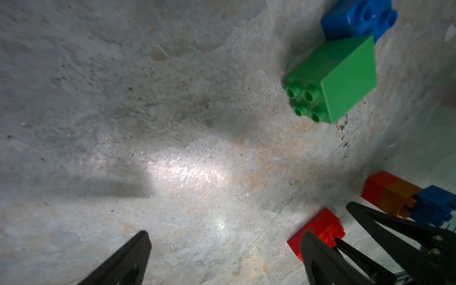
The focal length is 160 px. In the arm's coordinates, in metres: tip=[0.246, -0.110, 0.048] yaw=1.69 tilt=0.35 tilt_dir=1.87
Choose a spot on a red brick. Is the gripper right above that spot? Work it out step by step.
Red brick: at (318, 229)
Spot straight below the gripper: (208, 192)
Gap right in the picture ~ 0.129 m
Gap up in the picture ~ -0.079 m
Picture right, in the arm's axes = (cos(yaw), sin(yaw)) = (cos(1.69), sin(1.69)) = (-0.119, 0.993)
Picture up, in the arm's axes = (-sin(yaw), cos(yaw)) = (-0.993, -0.119)
Move = gap right * picture right + gap up * picture up = 0.129 * (-0.119, 0.993) + (-0.079) * (-0.993, -0.119) = (0.063, 0.137) m
Target = tip + move = (0.246, -0.110) + (0.063, 0.137) = (0.309, 0.027) m
Length of the move = sqrt(0.063**2 + 0.137**2) = 0.151 m
Lined up (within 0.02 m)? 0.151 >= 0.02, so no
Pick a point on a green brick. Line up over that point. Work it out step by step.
Green brick: at (333, 79)
Spot straight below the gripper: (208, 192)
Gap right in the picture ~ 0.069 m
Gap up in the picture ~ 0.079 m
Picture right, in the arm's axes = (cos(yaw), sin(yaw)) = (cos(1.69), sin(1.69)) = (-0.119, 0.993)
Picture up, in the arm's axes = (-sin(yaw), cos(yaw)) = (-0.993, -0.119)
Move = gap right * picture right + gap up * picture up = 0.069 * (-0.119, 0.993) + 0.079 * (-0.993, -0.119) = (-0.087, 0.059) m
Target = tip + move = (0.246, -0.110) + (-0.087, 0.059) = (0.159, -0.051) m
Length of the move = sqrt((-0.087)**2 + 0.059**2) = 0.105 m
Lined up to begin with (within 0.02 m)? 0.105 >= 0.02, so no
